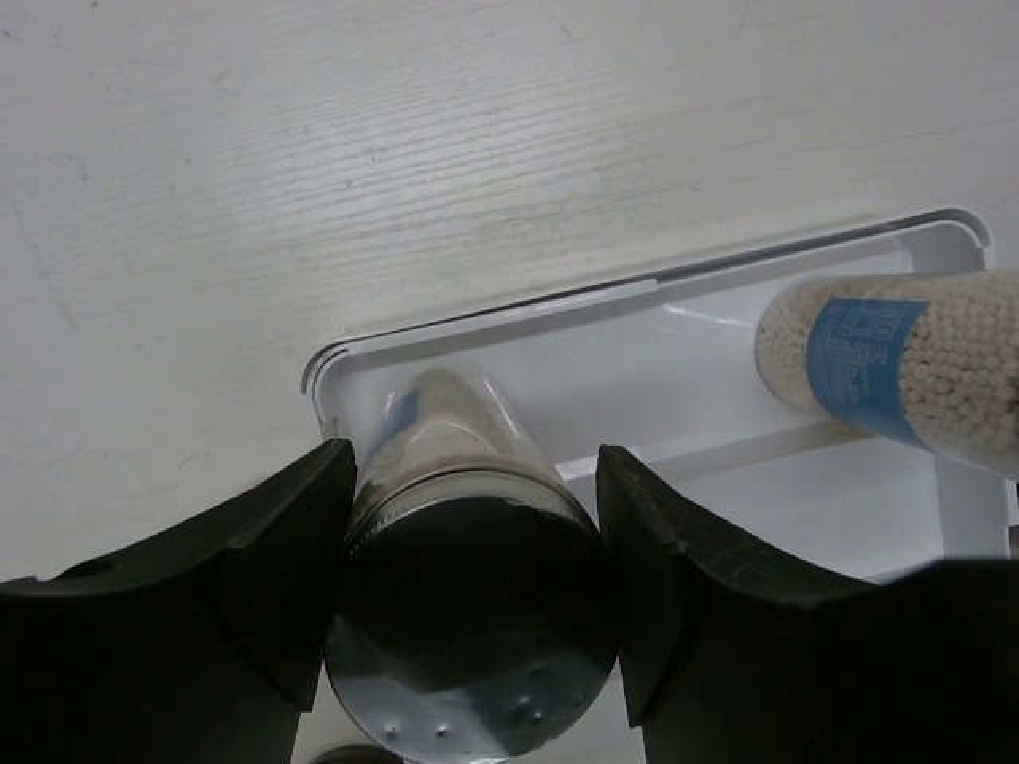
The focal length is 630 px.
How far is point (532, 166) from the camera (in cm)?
26.5
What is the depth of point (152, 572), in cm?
7.3
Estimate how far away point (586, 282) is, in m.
0.273
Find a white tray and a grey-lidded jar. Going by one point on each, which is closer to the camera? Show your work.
White tray: pixel (639, 365), depth ≈ 27.5 cm
Grey-lidded jar: pixel (472, 645), depth ≈ 11.4 cm
Depths: 11.4 < 27.5
Closer: grey-lidded jar
